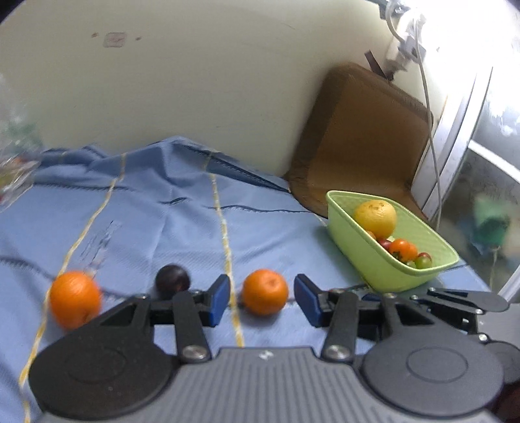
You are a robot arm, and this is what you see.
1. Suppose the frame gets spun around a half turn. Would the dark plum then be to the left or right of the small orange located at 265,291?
right
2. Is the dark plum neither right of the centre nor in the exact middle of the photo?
yes
